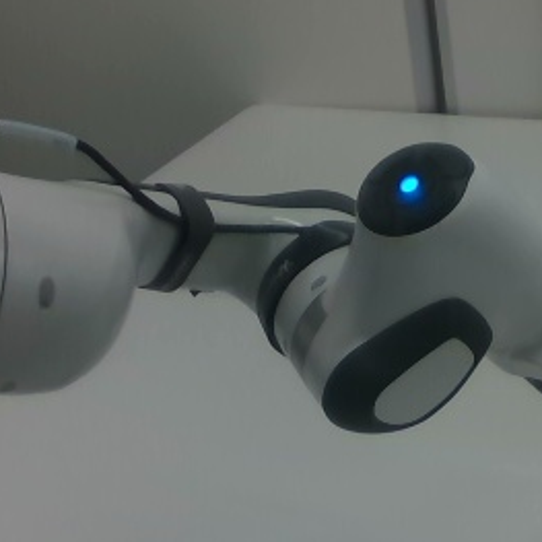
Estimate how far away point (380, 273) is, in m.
0.716
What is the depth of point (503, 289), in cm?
74.2
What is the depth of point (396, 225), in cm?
70.1
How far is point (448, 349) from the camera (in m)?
0.736
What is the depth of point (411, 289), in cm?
71.8
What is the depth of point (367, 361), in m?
0.729
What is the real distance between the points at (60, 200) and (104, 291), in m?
0.049
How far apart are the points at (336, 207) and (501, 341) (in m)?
0.139
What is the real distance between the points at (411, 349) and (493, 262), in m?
0.069
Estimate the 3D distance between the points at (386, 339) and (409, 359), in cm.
1.8
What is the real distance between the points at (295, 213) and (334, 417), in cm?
13.8
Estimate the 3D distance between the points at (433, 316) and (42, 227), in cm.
23.7
